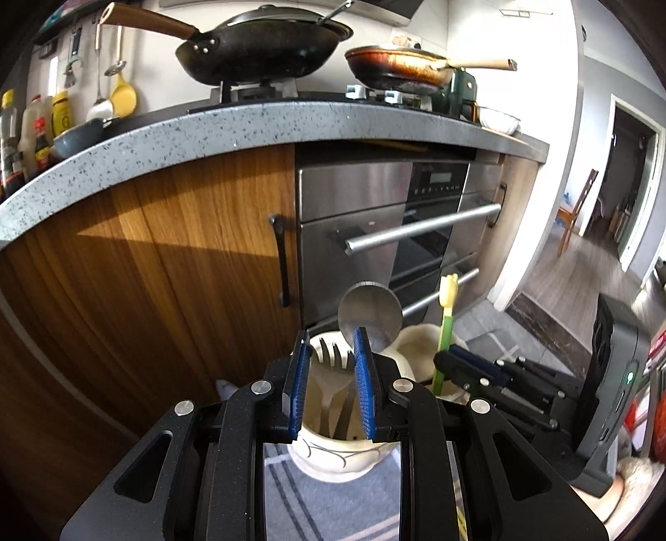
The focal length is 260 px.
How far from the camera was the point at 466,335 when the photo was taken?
3.231ft

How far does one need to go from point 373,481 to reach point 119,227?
0.38 m

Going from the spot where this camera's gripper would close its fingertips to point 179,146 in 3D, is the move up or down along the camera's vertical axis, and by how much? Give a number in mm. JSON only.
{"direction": "up", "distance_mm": 150}

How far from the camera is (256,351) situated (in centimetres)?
43.1

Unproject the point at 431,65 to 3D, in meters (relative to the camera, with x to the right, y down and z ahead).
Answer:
(0.239, -0.511, 0.435)

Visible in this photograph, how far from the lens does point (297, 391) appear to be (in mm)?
79

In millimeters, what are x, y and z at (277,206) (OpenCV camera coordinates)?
(-69, -84, 303)

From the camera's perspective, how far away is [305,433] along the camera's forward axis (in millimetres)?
118

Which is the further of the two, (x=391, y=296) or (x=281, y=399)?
(x=391, y=296)

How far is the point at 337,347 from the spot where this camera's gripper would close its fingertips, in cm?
3.7

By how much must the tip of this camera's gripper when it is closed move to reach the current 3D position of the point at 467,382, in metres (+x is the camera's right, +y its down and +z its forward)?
(0.095, 0.041, 0.021)

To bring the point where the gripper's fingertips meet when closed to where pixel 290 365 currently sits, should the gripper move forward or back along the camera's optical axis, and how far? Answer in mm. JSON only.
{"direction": "back", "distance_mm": 38}

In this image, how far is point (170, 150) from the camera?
0.576 ft

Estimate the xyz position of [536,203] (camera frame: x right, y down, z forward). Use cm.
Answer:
(84.9, -29.8, 79.0)

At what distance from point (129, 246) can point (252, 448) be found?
0.907 ft

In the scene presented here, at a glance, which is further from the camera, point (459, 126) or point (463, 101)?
point (463, 101)

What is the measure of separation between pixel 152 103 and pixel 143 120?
55 millimetres

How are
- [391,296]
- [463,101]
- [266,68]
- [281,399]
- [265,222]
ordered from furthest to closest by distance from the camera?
[463,101], [266,68], [265,222], [391,296], [281,399]

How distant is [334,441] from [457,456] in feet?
0.25

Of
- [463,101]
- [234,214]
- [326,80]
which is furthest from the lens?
[463,101]

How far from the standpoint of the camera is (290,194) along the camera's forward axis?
304 mm

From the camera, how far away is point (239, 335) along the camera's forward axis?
387 millimetres

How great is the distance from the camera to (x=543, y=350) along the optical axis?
89.3 cm

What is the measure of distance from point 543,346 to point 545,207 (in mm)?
668

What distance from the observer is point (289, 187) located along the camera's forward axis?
0.30 m

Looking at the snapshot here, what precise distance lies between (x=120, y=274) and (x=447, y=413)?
0.33 metres

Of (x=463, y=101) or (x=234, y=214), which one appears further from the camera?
(x=463, y=101)
